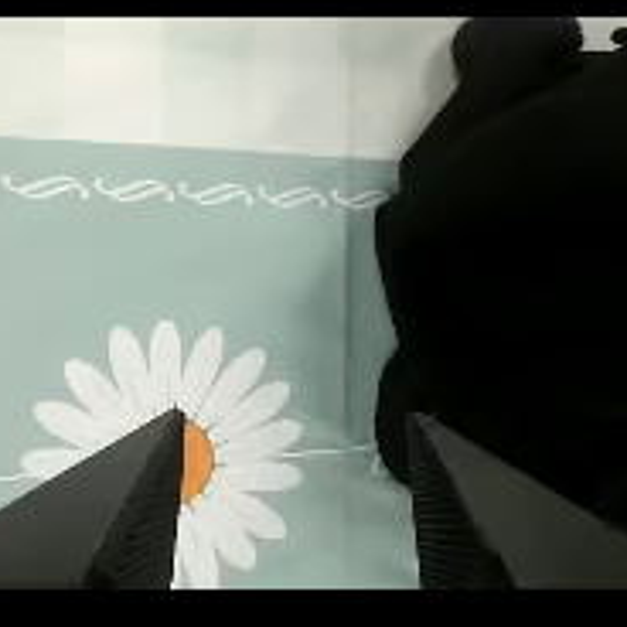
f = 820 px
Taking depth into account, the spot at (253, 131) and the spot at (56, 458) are six inches apart.
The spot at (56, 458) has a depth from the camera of thirteen inches.
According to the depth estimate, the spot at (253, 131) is fourteen inches from the camera.
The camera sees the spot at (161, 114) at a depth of thirteen inches.
